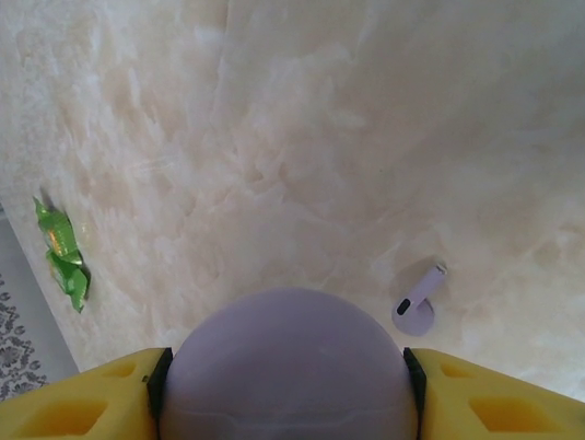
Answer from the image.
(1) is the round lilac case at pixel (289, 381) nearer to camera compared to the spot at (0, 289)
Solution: yes
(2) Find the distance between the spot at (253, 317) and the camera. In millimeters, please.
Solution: roughly 84 mm
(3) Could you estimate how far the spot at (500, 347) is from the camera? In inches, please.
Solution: roughly 6.2 in
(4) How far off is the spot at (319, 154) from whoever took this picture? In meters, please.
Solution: roughly 0.190 m
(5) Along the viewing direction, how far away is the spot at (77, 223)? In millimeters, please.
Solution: roughly 444 mm
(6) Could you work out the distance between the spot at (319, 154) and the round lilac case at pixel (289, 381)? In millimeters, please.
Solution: roughly 128 mm
